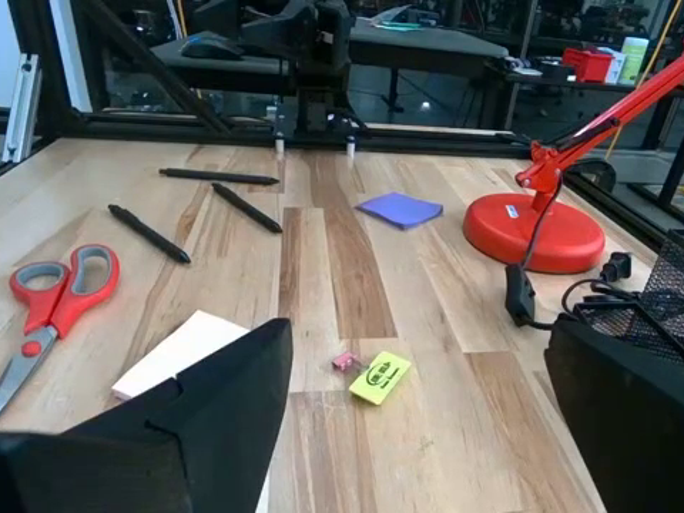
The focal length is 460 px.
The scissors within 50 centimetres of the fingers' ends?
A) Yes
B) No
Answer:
A
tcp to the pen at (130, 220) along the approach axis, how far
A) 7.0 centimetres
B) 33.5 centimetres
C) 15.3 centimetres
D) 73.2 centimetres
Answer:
B
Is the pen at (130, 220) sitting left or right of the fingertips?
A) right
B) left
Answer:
B
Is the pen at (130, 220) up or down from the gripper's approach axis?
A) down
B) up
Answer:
A
